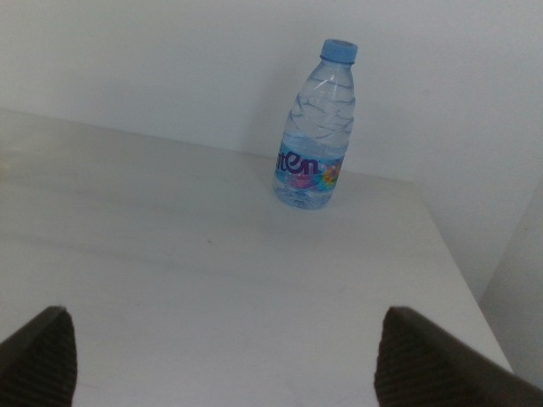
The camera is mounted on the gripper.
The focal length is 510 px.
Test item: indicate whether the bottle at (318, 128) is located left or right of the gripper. Right, I think.
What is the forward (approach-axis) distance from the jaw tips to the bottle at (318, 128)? 0.393 m ahead.
